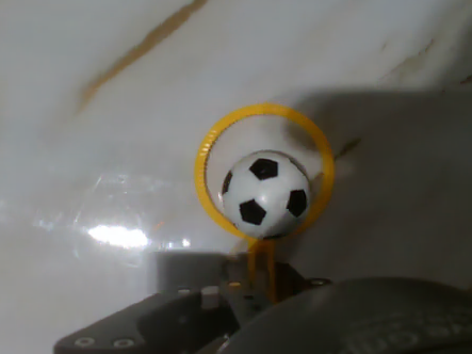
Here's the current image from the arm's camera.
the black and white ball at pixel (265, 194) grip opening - 4.2 cm
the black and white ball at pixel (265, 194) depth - 21.3 cm
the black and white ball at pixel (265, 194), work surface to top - 2.0 cm
